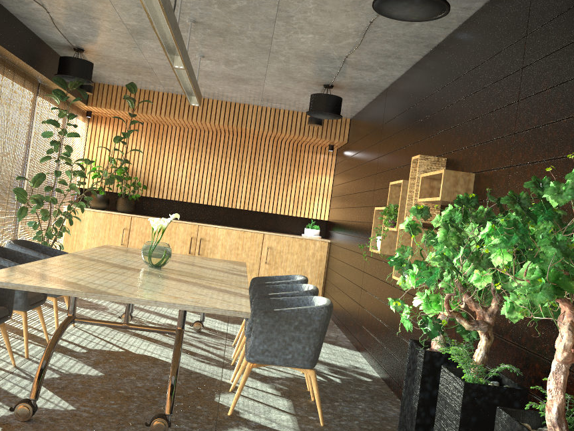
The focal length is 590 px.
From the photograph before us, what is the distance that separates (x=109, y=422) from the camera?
13.5 feet

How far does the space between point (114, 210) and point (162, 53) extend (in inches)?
187

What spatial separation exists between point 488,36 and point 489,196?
79.2 inches

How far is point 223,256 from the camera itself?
1095 cm

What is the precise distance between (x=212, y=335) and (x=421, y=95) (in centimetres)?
380

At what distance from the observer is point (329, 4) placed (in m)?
5.20

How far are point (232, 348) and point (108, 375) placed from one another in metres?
1.93

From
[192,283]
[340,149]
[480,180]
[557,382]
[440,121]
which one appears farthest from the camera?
[340,149]

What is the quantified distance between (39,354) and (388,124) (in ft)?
15.9

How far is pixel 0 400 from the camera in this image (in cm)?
422

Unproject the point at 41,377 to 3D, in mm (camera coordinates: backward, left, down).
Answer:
(-3978, 1657, 1092)

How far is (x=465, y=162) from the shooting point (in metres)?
4.74

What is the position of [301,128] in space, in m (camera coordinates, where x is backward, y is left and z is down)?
(-10.52, -0.25, -1.55)

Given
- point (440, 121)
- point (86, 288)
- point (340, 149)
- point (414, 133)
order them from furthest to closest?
point (340, 149)
point (414, 133)
point (440, 121)
point (86, 288)

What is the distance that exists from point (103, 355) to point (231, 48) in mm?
3754

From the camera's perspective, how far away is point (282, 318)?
15.1 feet

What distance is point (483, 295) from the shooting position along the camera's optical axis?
3.12 meters

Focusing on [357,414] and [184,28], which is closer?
[357,414]

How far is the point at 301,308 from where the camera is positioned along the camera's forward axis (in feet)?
15.2

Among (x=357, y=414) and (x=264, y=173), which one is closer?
(x=357, y=414)

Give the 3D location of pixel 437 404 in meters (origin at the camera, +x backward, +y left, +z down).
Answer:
(-3.21, -0.81, 1.01)

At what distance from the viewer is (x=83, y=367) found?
5.30m

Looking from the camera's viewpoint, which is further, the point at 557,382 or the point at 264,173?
the point at 264,173
